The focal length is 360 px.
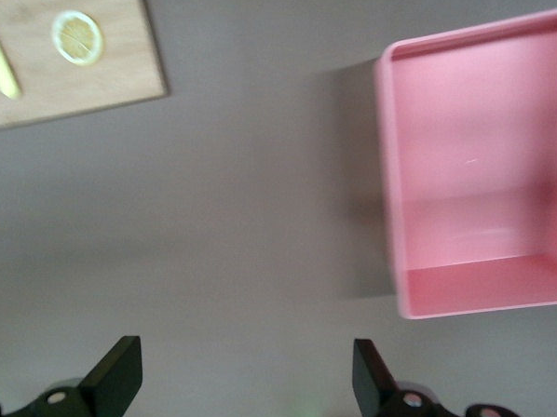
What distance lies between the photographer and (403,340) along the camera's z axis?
22.74 inches

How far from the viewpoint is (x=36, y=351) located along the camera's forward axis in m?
0.634

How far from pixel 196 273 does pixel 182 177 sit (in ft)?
0.505

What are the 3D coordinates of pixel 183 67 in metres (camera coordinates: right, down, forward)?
(-0.119, -0.178, 0.454)

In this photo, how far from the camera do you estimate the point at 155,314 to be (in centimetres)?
58.9

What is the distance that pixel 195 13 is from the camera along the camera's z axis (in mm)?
431

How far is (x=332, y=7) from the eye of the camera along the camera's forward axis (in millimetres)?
421

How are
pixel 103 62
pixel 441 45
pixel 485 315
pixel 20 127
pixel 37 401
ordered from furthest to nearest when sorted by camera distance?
pixel 485 315 > pixel 20 127 > pixel 103 62 > pixel 441 45 > pixel 37 401

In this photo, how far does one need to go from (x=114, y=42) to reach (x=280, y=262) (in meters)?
0.364

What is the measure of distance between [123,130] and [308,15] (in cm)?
28.1

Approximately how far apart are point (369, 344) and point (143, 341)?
57.0 cm

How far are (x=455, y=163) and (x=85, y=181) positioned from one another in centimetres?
51.2

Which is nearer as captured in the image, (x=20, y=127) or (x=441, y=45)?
(x=441, y=45)

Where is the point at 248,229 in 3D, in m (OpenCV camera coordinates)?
(-0.044, 0.031, 0.526)

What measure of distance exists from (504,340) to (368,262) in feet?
0.858

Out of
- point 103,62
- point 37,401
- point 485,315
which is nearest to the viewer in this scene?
point 37,401

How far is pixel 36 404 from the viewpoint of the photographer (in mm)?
100

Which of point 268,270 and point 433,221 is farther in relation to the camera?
point 268,270

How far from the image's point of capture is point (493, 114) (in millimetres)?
450

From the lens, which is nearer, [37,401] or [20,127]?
[37,401]

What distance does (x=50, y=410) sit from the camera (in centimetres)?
9.7

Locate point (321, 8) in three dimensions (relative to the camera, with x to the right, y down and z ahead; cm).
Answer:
(5.0, -23.3, 42.2)

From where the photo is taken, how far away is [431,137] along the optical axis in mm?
464
